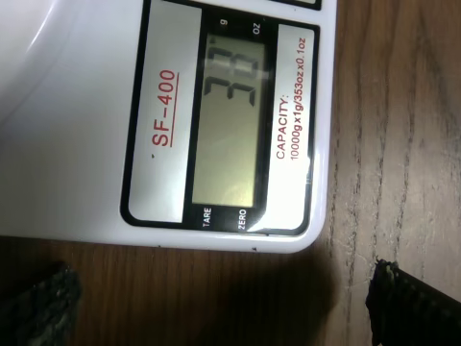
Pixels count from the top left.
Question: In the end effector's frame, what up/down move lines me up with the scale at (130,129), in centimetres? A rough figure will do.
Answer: 4 cm up.

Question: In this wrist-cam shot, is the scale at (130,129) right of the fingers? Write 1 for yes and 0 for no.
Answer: 0

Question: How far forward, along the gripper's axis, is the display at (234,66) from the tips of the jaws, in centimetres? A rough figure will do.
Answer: 3 cm.

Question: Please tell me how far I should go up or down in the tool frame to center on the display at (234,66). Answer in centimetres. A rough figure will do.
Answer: 6 cm up.

